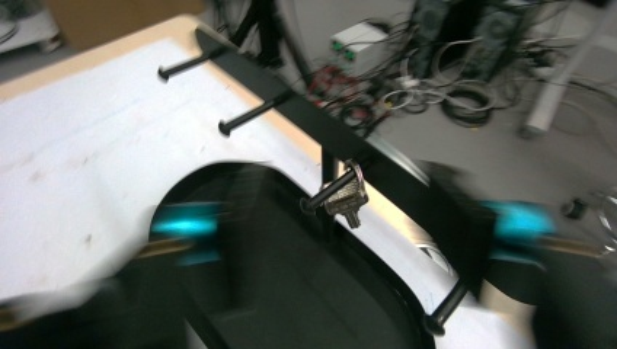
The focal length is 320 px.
In this image, the depth of the bar @ 291,109 is roughly 18 centimetres.
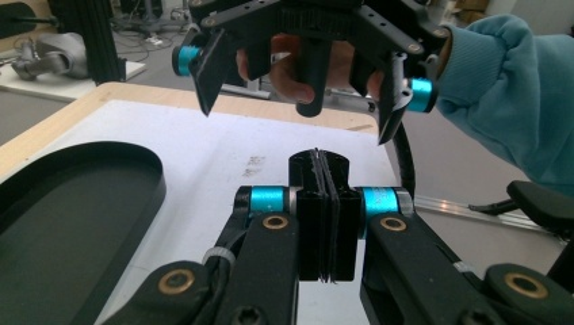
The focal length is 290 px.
In this image, the depth of the tray @ 67,222 is roughly 31 centimetres.
